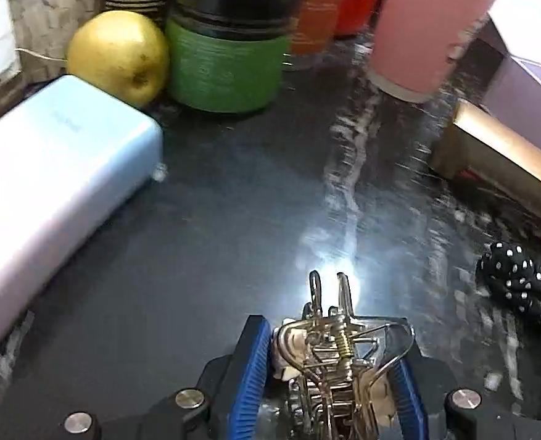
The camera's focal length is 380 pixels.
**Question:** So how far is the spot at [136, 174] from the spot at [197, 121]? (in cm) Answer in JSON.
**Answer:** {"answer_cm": 6.3}

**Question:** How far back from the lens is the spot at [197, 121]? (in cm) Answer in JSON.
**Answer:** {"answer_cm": 20.2}

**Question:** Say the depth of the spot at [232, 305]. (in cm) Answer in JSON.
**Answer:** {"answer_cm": 14.2}

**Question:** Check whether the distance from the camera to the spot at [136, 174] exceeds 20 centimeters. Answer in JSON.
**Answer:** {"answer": false}

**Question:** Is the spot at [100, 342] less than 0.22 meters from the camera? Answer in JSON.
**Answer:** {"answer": true}

